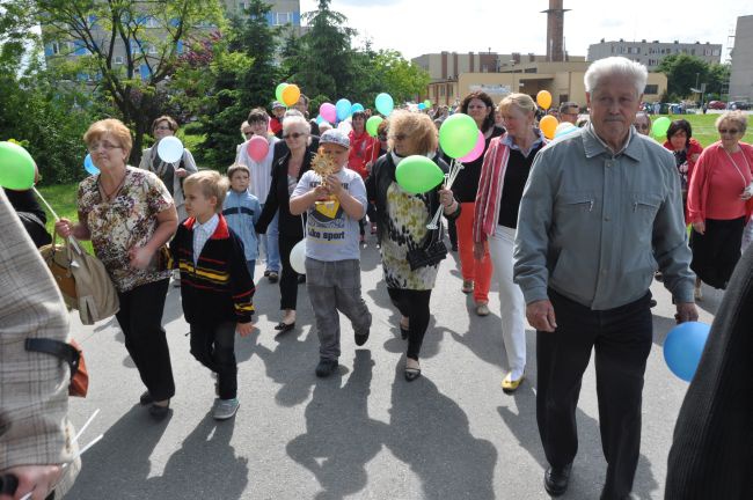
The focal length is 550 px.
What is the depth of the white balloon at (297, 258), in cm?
474.2
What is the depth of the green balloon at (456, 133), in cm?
415.2
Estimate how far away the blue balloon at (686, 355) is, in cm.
228.7
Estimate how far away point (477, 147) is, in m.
5.129
